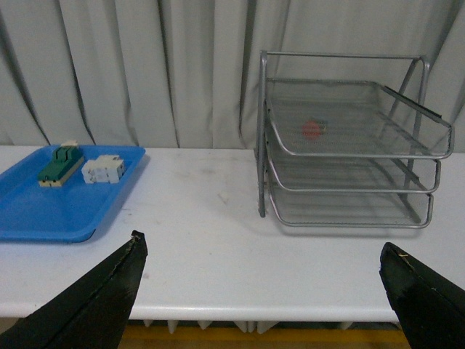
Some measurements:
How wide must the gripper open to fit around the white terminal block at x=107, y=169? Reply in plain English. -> To grasp the white terminal block at x=107, y=169, the gripper must open about 84 mm.
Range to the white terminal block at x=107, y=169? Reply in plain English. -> The distance between the camera and the white terminal block at x=107, y=169 comes out to 591 mm.
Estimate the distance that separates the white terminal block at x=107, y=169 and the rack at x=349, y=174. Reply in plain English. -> The direct distance between the white terminal block at x=107, y=169 and the rack at x=349, y=174 works out to 523 mm.
